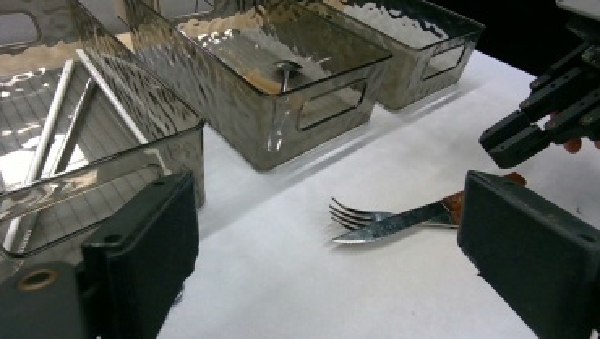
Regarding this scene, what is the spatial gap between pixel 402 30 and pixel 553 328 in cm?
50.9

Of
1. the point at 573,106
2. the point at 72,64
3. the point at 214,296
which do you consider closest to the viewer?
the point at 214,296

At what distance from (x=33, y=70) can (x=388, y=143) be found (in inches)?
14.68

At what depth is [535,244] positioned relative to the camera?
0.227 feet

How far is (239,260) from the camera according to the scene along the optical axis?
238mm

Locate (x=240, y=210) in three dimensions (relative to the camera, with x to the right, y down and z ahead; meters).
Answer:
(-0.045, 0.031, 0.269)

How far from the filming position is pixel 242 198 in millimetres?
277

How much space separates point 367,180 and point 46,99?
310 mm

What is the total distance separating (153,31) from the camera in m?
0.349

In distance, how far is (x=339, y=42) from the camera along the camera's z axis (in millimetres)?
370

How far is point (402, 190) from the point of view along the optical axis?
0.308 m

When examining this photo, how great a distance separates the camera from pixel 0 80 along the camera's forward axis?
1.128ft

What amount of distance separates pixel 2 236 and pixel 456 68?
0.472m

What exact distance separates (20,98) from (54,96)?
2.8 cm

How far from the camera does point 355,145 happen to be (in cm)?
34.5

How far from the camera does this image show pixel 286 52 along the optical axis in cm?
44.2

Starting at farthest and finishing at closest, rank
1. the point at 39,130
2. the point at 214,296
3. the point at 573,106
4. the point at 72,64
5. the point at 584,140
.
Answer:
1. the point at 584,140
2. the point at 72,64
3. the point at 39,130
4. the point at 573,106
5. the point at 214,296

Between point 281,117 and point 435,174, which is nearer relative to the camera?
point 281,117

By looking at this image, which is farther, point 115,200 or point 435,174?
point 435,174

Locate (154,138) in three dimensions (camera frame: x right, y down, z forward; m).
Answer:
(-0.126, -0.027, 0.305)

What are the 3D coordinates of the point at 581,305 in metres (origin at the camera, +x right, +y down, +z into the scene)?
(0.050, 0.024, 0.062)

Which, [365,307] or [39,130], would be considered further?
[39,130]

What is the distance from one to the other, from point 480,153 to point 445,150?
39 millimetres
